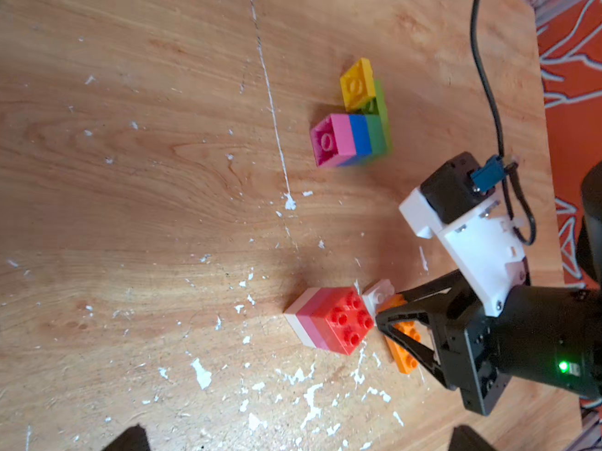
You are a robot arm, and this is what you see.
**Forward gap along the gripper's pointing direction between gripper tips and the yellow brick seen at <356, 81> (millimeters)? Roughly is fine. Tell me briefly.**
The yellow brick seen at <356, 81> is 264 mm ahead.

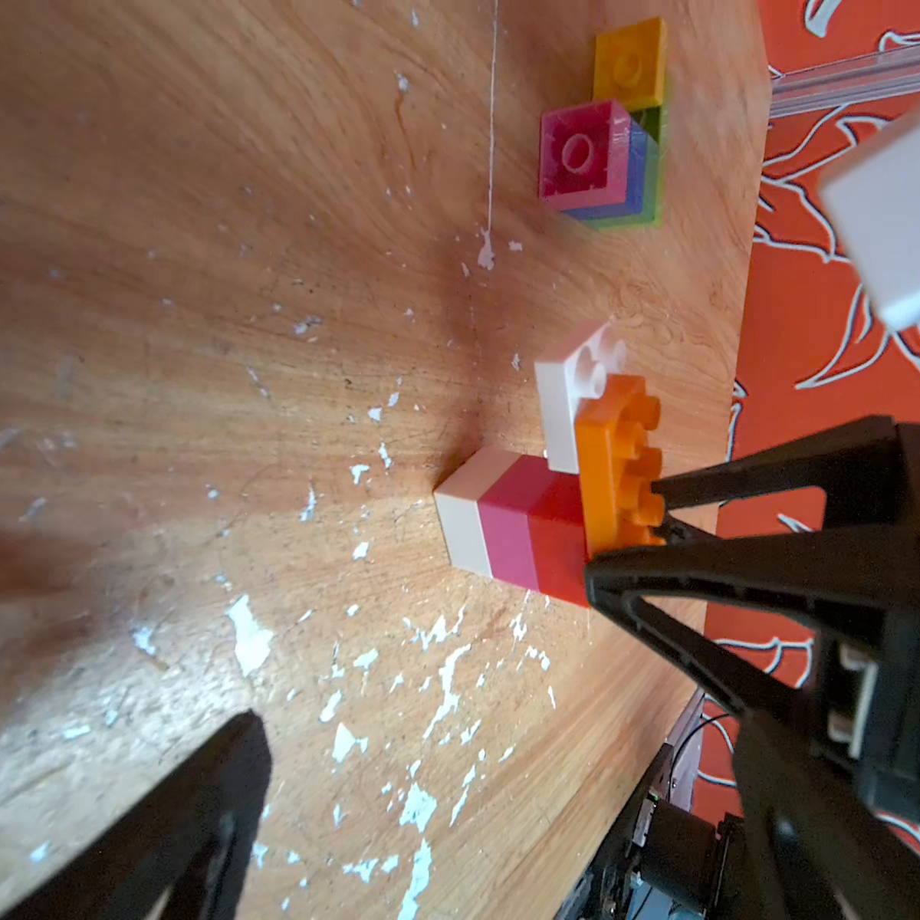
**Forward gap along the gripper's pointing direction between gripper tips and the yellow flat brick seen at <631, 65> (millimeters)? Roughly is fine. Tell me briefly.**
The yellow flat brick seen at <631, 65> is 222 mm ahead.

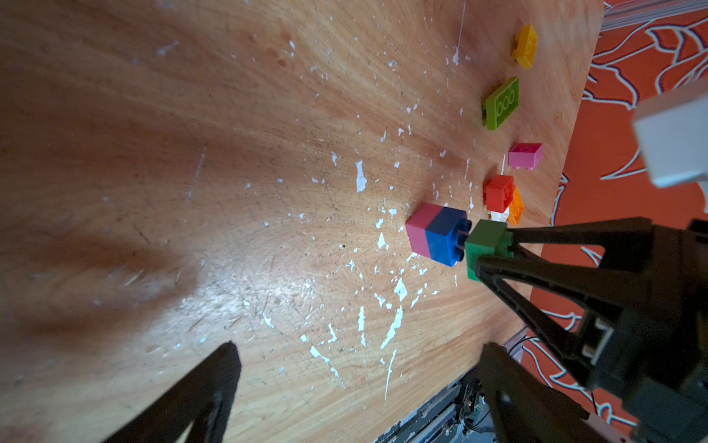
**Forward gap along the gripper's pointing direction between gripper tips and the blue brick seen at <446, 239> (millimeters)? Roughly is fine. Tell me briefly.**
The blue brick seen at <446, 239> is 94 mm ahead.

